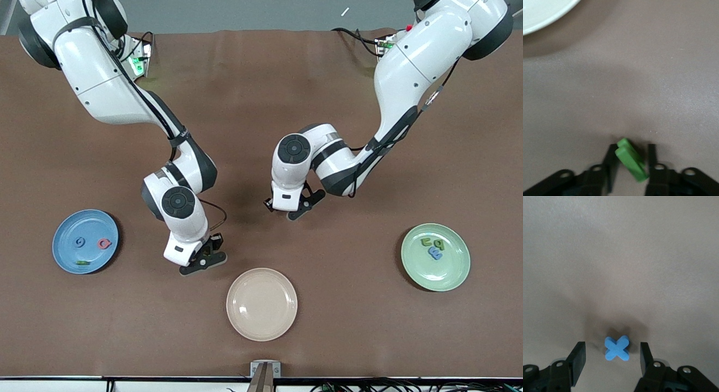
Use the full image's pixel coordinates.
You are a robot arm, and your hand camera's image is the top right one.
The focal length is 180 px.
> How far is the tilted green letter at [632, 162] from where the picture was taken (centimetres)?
13.7 cm
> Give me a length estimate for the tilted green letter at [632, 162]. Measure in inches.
1.5 in
